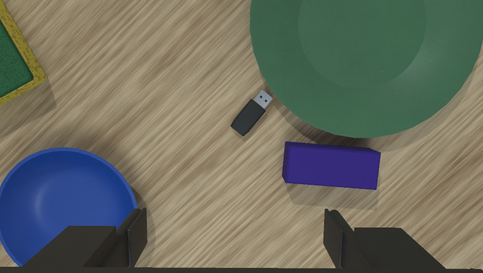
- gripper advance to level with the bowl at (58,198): 17.2 cm
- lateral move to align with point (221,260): 1.3 cm left
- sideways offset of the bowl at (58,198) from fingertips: 15.3 cm left
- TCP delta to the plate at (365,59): 10.8 cm right, 7.4 cm up, 17.5 cm forward
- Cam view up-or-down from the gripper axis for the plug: up
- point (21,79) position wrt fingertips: 16.5 cm left, 5.7 cm up, 15.2 cm forward
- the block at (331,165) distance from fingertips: 16.6 cm
